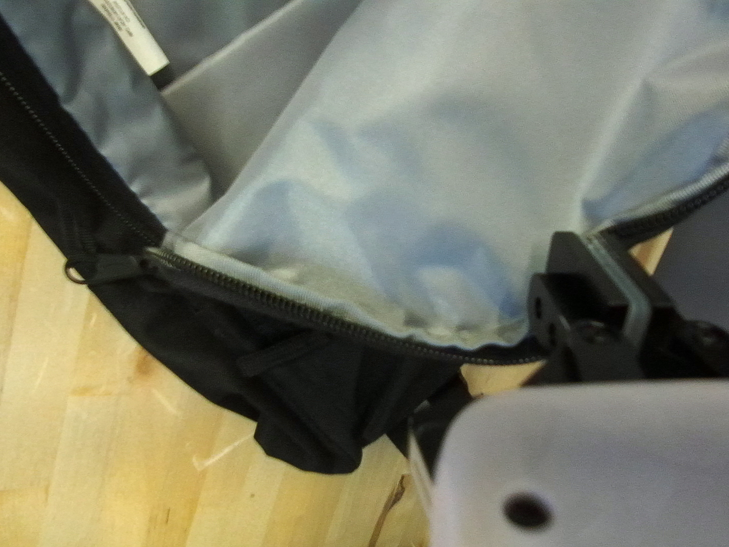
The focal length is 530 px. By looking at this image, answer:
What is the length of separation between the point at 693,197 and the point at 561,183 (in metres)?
0.037

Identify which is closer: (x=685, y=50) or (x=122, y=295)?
(x=685, y=50)

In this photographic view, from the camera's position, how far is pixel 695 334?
0.119 m

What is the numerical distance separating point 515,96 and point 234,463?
284 millimetres

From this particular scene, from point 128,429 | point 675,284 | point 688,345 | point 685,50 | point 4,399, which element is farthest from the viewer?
point 675,284

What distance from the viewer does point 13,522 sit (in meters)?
0.283

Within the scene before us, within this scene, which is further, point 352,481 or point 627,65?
point 352,481

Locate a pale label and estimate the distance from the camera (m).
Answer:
[135,36], 0.213 m

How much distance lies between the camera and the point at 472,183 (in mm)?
167

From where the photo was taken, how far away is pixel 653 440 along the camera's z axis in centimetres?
7.8

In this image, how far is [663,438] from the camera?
7.8cm

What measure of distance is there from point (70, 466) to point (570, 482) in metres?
0.293

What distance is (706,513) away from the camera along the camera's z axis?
0.065m

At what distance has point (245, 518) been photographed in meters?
0.368

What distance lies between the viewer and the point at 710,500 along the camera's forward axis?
0.217 ft

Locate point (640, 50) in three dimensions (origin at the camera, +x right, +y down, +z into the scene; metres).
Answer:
(0.085, -0.069, 0.162)

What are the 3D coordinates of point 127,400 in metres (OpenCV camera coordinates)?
(-0.128, 0.069, 0.290)

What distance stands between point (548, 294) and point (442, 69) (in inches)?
3.01
